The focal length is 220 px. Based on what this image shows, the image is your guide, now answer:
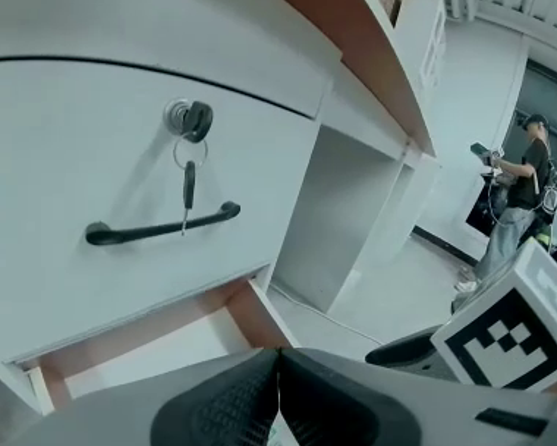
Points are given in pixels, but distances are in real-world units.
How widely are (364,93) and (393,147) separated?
297mm

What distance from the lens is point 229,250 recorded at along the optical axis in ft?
0.796

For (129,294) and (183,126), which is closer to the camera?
(183,126)

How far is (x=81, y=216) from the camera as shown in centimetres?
11.8

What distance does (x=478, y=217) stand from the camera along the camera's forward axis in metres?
2.092

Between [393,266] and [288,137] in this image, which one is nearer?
[288,137]

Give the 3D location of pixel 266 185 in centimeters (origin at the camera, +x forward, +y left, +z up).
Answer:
(24.6, 1.4, 4.2)

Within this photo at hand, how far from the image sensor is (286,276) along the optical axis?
1019 millimetres

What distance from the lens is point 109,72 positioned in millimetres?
97

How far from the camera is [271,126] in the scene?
0.215 m

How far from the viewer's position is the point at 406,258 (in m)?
1.723

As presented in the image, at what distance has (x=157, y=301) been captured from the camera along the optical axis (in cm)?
19.5

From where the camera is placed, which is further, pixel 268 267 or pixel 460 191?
pixel 460 191

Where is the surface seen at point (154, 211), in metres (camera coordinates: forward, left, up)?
(0.159, 0.096, 0.009)

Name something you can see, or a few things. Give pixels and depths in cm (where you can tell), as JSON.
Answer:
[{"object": "black handle", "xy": [161, 225]}, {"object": "person", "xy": [518, 198]}, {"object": "drawer", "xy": [160, 345], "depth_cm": 26.8}]

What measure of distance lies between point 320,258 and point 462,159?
2.414 m

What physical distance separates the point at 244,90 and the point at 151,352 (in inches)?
13.29

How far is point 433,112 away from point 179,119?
117.48 inches
